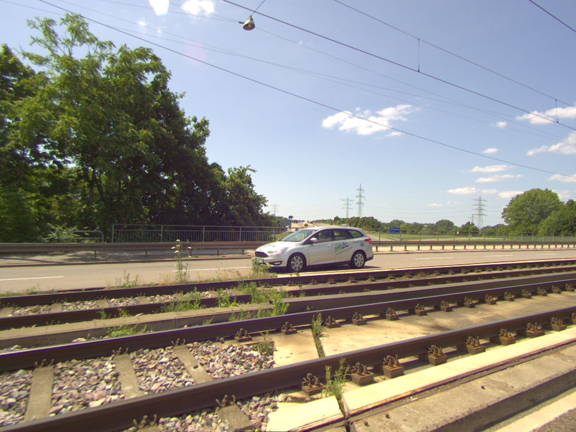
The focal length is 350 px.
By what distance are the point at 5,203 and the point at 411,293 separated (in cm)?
1736

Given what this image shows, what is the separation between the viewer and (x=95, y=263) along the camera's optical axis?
43.1ft

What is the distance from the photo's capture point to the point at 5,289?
295 inches

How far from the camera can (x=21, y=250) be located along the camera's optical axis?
12.6 metres

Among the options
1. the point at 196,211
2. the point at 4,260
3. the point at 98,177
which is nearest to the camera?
the point at 4,260

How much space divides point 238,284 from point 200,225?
17.8m

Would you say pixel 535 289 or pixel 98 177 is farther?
pixel 98 177

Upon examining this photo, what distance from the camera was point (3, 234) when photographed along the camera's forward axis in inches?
594

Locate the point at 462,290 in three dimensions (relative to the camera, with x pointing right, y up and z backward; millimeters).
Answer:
(3947, -1631, -8213)

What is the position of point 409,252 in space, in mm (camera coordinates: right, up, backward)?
(6791, -1990, -20138)

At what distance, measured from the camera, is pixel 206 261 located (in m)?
14.4

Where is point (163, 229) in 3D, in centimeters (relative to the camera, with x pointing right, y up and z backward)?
(-775, -83, -2176)

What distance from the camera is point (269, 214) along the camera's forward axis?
91.5ft

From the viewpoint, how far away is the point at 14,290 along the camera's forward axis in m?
7.34

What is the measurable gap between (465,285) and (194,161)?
54.3 feet

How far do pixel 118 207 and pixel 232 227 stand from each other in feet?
24.7

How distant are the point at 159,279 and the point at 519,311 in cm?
799

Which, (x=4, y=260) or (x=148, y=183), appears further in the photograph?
(x=148, y=183)

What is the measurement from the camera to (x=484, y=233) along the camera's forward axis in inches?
1394

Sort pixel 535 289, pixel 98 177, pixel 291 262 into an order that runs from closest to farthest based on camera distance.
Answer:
pixel 535 289 < pixel 291 262 < pixel 98 177

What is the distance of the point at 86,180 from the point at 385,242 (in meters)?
20.8

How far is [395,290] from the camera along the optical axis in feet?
22.9

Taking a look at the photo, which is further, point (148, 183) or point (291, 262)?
point (148, 183)
